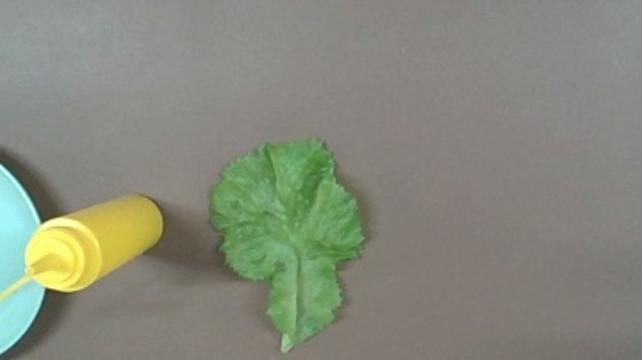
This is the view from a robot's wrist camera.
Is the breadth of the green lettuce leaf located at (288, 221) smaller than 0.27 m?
yes
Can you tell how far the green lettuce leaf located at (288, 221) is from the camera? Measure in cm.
54.4
